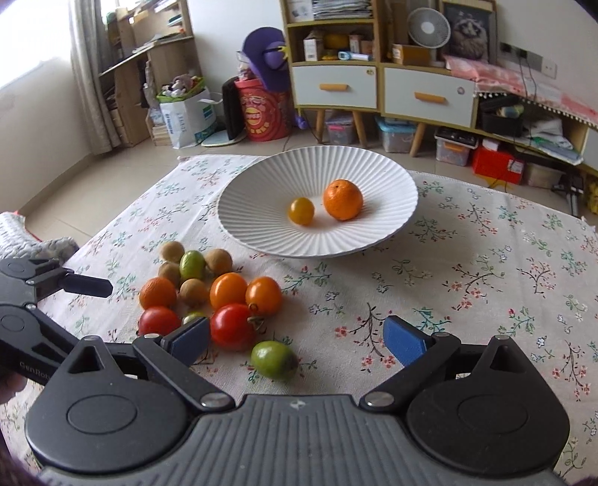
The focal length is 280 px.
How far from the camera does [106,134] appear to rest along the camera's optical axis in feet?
5.378

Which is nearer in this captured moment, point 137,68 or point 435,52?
point 435,52

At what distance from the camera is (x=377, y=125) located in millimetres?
1123

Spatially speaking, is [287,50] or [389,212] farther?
[287,50]

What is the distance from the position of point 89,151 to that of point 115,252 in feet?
7.218

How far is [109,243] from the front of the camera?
1.114 feet

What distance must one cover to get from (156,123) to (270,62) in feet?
2.979

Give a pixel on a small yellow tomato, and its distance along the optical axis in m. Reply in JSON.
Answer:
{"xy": [301, 210], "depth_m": 0.280}

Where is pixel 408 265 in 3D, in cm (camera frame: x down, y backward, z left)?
(1.0, -24.7, -10.5)

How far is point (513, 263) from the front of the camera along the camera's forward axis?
0.738 ft

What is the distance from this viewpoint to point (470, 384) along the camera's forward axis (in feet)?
0.174

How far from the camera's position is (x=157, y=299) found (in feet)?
0.726

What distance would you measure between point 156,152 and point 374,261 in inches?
69.12

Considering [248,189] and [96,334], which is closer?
[96,334]

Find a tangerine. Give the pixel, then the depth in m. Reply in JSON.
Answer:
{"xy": [343, 199], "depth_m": 0.266}

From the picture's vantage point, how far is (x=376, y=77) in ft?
2.861

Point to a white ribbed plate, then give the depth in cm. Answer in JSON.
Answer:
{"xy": [254, 194], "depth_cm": 31.3}

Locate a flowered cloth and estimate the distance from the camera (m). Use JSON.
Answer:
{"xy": [486, 284], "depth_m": 0.213}

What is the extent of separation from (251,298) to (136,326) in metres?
0.126

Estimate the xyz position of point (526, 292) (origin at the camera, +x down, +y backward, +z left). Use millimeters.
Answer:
(36, -197, -221)

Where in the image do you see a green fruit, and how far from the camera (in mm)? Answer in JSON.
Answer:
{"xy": [273, 358], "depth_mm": 171}

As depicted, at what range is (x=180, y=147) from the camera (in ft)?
4.913
